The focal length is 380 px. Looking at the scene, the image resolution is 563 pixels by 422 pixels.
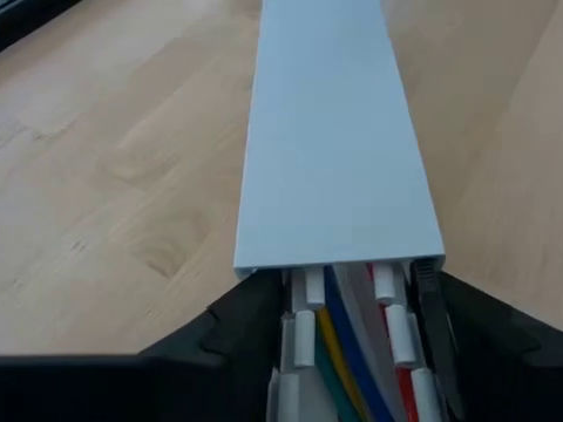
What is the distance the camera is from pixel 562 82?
170mm

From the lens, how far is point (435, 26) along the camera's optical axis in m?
0.215

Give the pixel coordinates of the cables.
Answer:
(343, 351)

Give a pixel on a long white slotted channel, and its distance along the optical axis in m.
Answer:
(338, 140), 0.119 m

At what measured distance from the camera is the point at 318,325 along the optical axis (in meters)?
0.103

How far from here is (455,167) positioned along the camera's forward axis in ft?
0.507

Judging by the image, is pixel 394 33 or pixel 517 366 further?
pixel 394 33

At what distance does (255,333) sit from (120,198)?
13.3cm

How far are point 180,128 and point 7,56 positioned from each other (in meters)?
0.176

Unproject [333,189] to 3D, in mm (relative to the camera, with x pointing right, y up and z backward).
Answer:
(15, 6, -108)

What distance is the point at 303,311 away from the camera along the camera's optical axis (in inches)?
3.80

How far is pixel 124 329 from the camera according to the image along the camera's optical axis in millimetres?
144

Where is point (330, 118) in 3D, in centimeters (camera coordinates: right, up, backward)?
(1.6, 3.0, -12.4)

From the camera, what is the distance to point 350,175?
111 mm

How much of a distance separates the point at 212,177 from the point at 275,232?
86 mm

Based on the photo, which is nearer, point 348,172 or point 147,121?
point 348,172

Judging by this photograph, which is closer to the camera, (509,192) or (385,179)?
(385,179)

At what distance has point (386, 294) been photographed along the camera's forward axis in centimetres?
9.4

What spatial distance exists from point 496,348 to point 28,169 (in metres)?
0.228
